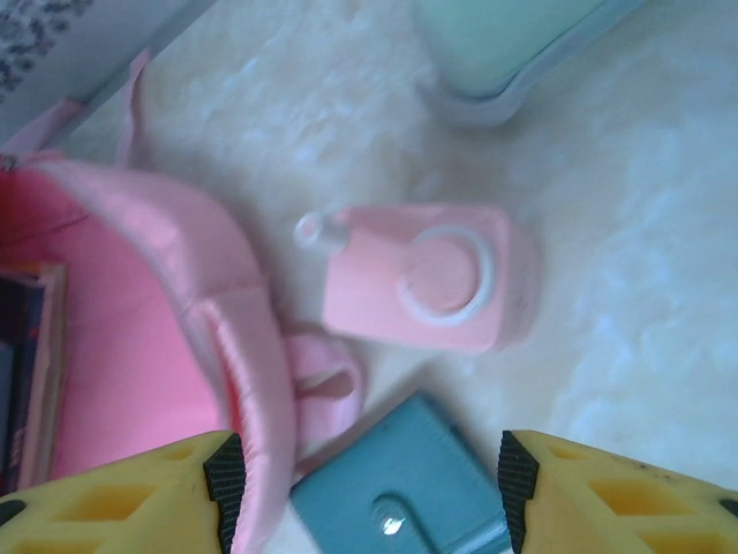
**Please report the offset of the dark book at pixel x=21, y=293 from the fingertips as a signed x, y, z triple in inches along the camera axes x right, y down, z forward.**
(-10.3, -1.0, 9.5)

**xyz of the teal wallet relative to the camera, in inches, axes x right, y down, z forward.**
(0.8, 4.0, 8.6)

